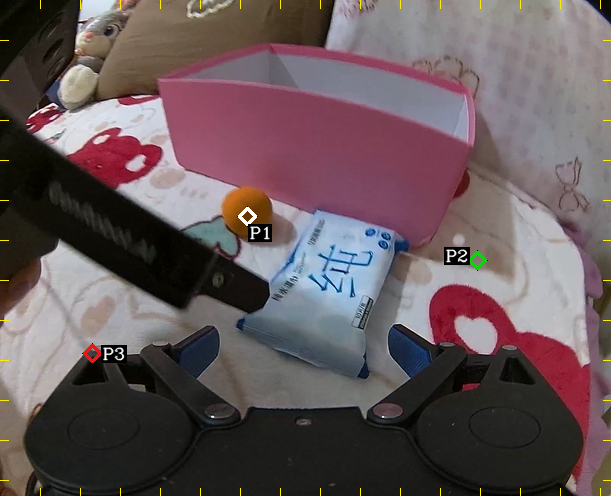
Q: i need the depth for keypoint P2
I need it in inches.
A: 8.4in.
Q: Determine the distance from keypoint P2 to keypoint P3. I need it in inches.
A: 10.4in.
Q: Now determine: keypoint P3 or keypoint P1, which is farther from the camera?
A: Keypoint P1.
